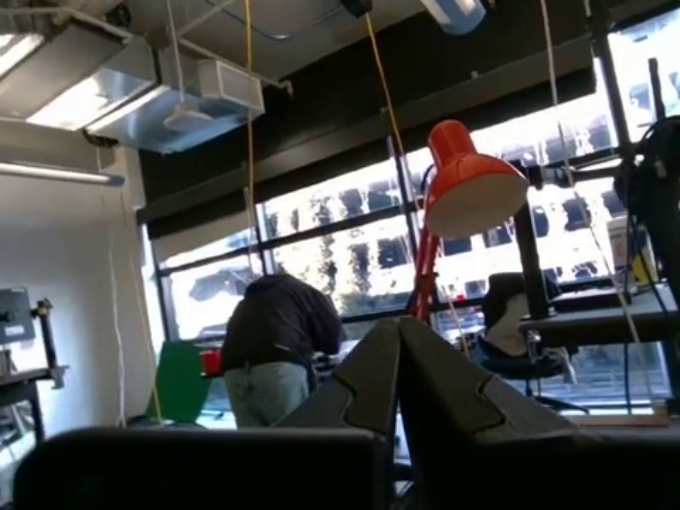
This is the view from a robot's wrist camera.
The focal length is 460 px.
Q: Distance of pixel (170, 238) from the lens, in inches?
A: Roughly 184 inches.
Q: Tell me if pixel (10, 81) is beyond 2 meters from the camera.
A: Yep.
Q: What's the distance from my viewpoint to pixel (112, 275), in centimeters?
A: Roughly 434 centimeters.
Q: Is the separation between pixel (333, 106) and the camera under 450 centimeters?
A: Yep.
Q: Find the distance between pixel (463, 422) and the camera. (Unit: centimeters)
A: Roughly 6 centimeters.
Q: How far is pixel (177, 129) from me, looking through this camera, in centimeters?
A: Roughly 374 centimeters.
